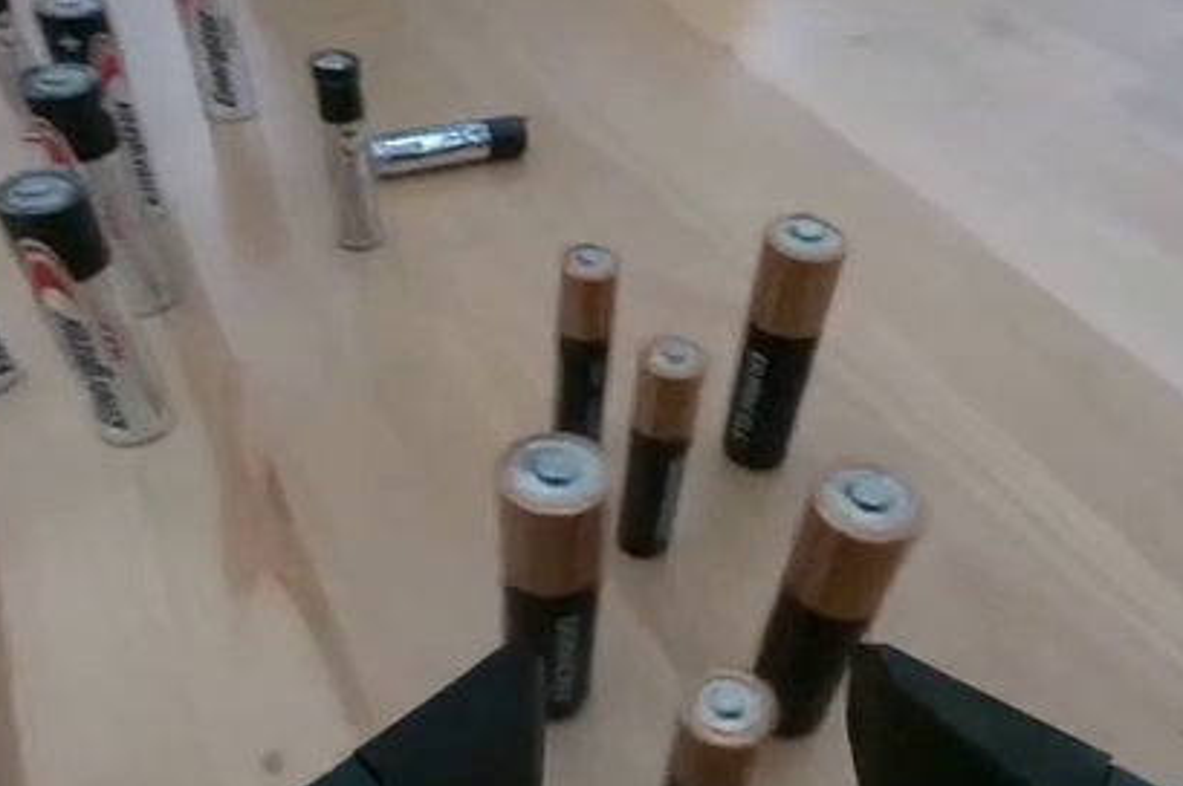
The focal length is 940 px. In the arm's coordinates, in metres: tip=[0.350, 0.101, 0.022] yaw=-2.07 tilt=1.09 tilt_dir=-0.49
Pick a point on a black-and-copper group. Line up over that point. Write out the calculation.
Black-and-copper group: at (669, 446)
Going straight down, the gripper lands at: (706, 672)
Gap right in the image ≈ -0.003 m
Gap up in the image ≈ 0.047 m
Image right, in the arm's axes = (cos(yaw), sin(yaw)) = (cos(-2.07), sin(-2.07)) = (-0.479, -0.878)
Image up, in the arm's axes = (-sin(yaw), cos(yaw)) = (0.878, -0.479)
Move = gap right * image right + gap up * image up = -0.003 * (-0.479, -0.878) + 0.047 * (0.878, -0.479) = (0.043, -0.020) m
New position = tip + move = (0.350, 0.101) + (0.043, -0.020) = (0.393, 0.081) m
Length of the move = sqrt(0.043^2 + (-0.020)^2) = 0.047 m
Lined up to begin with (within 0.02 m)? 0.047 >= 0.02, so no
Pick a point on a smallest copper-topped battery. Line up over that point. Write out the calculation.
Smallest copper-topped battery: at (704, 781)
Going straight down, the gripper lands at: (706, 672)
Gap right in the image ≈ 0.000 m
Gap up in the image ≈ -0.012 m
Image right, in the arm's axes = (cos(yaw), sin(yaw)) = (cos(-2.07), sin(-2.07)) = (-0.479, -0.878)
Image up, in the arm's axes = (-sin(yaw), cos(yaw)) = (0.878, -0.479)
Move = gap right * image right + gap up * image up = 0.000 * (-0.479, -0.878) + (-0.012) * (0.878, -0.479) = (-0.011, 0.006) m
New position = tip + move = (0.350, 0.101) + (-0.011, 0.006) = (0.339, 0.107) m
Length of the move = sqrt((-0.011)^2 + 0.006^2) = 0.013 m
Lined up to begin with (within 0.02 m)? 0.013 < 0.02, so yes
